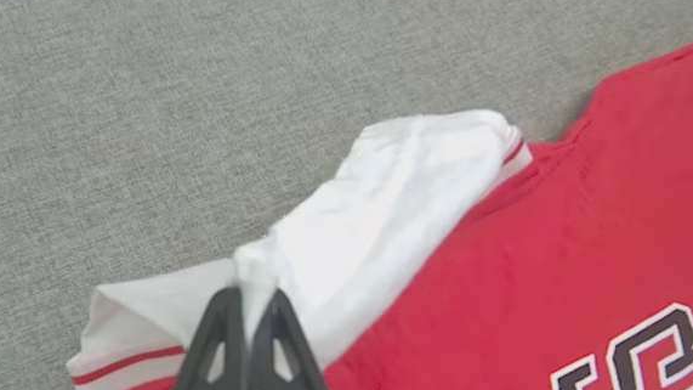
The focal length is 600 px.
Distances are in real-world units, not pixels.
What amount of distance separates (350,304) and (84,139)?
121mm

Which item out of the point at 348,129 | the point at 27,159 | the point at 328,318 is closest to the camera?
the point at 328,318

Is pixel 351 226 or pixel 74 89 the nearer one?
pixel 351 226

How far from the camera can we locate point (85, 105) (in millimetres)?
206

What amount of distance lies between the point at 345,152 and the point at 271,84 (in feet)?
0.128

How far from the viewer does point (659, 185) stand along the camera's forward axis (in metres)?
0.254

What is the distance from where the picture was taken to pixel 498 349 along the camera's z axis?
0.669ft

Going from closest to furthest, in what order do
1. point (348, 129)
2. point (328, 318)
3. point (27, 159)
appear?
point (328, 318) < point (27, 159) < point (348, 129)

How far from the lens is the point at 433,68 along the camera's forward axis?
256 mm

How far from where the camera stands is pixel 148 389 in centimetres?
15.3

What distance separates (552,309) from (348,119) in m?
0.099

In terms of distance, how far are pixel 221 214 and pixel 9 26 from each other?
11.6cm

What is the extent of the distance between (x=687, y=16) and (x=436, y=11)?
12.7 cm

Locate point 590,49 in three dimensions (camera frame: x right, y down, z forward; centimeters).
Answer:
(10.2, -6.2, 28.6)

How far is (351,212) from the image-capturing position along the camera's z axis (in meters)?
0.148

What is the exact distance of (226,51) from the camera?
9.19 inches

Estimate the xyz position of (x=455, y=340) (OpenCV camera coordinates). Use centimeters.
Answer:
(3.5, 4.8, 20.0)

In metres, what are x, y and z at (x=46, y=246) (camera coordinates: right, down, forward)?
(-0.096, 0.015, 0.177)

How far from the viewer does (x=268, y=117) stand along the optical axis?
22.3 centimetres

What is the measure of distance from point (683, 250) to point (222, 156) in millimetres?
175

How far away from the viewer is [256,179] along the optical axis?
20.9 cm

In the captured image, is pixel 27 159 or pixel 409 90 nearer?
pixel 27 159

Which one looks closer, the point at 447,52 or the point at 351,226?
the point at 351,226
